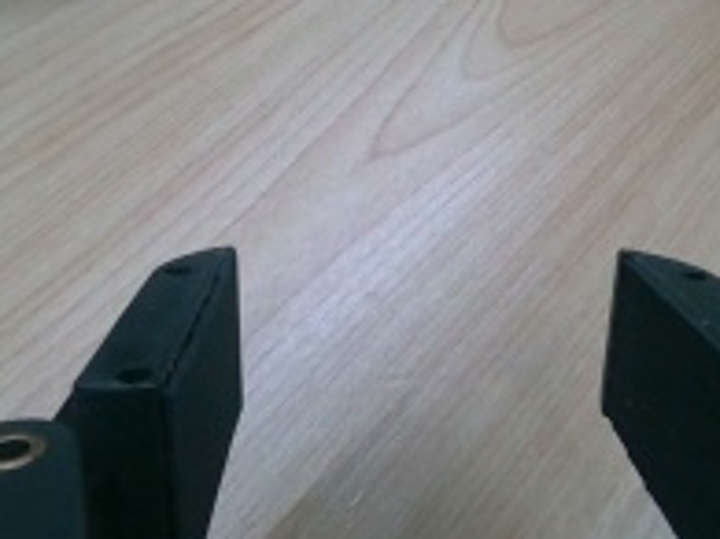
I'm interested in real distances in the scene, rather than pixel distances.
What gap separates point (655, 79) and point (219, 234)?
0.101 metres

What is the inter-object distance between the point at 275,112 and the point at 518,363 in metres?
0.074

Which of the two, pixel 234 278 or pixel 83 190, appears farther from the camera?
pixel 83 190

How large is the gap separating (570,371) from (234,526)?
6.0cm

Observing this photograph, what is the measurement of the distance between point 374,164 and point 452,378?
4.9 centimetres

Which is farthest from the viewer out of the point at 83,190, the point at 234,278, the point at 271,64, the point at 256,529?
the point at 271,64

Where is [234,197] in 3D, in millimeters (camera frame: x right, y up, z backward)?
(-24, 14, -155)

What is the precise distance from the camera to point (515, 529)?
0.120 m

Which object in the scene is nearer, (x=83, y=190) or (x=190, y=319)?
(x=190, y=319)

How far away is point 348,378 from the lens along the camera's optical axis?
134 millimetres

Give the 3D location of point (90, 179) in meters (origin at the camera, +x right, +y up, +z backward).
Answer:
(-0.053, 0.018, -0.157)

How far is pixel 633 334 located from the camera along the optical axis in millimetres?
92

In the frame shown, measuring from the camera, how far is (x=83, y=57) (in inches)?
6.95

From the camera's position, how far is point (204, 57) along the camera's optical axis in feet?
0.582

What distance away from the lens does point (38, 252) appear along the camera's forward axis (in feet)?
0.481

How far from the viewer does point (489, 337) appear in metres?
0.139

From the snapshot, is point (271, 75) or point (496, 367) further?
point (271, 75)

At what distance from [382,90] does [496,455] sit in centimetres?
8.4

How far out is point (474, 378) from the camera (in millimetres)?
134

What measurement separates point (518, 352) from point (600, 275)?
0.023 metres

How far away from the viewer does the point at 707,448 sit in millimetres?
78

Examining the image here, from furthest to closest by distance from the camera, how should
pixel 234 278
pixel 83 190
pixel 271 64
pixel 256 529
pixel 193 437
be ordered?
pixel 271 64
pixel 83 190
pixel 256 529
pixel 234 278
pixel 193 437

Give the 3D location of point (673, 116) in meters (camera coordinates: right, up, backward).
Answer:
(0.066, 0.032, -0.170)
